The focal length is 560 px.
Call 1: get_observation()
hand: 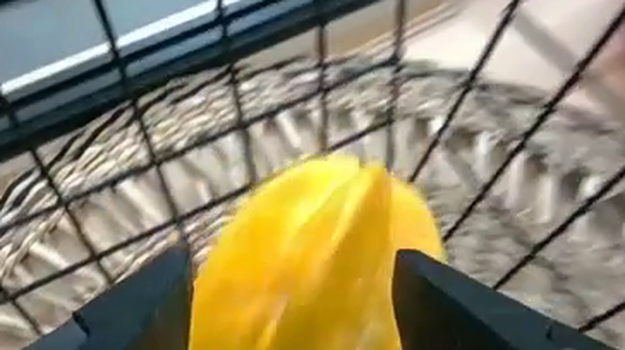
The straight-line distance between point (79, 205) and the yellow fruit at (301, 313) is 14 cm.
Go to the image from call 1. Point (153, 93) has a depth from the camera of 26 cm.
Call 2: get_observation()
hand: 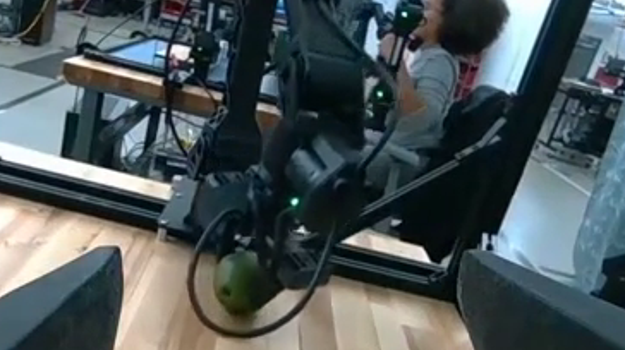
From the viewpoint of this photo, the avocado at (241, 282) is 59 cm away.
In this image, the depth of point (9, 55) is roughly 467 cm.
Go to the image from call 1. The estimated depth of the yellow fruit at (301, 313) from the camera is 13 cm.
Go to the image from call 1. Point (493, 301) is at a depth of 8 cm.
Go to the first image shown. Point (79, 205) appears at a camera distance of 23 cm.
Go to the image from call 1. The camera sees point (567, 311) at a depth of 22 cm.
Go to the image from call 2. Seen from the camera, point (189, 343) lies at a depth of 54 cm.
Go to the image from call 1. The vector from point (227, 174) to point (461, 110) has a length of 11 cm.
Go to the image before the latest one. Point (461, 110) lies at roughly 26 cm from the camera.
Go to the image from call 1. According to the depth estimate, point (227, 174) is 24 cm from the camera.
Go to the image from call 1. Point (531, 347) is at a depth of 7 cm.
